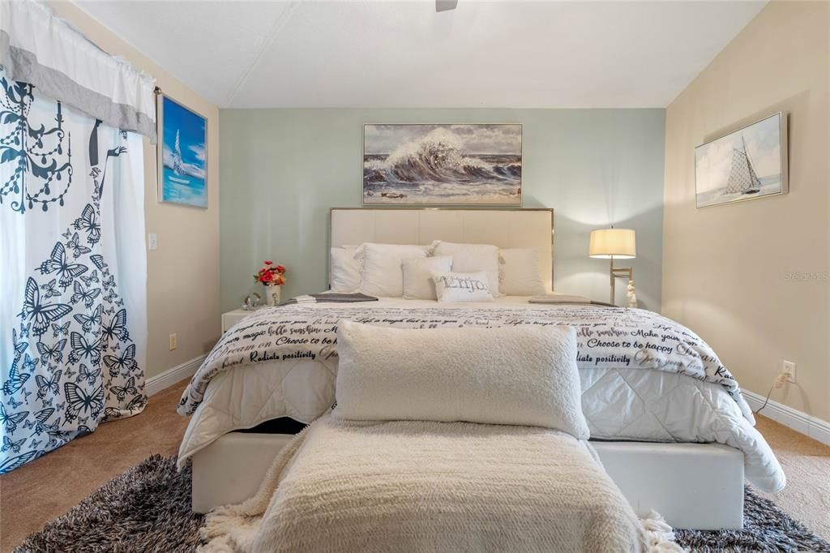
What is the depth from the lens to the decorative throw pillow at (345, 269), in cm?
297.9
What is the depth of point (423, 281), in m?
2.602
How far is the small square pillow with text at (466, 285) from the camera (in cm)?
241.2
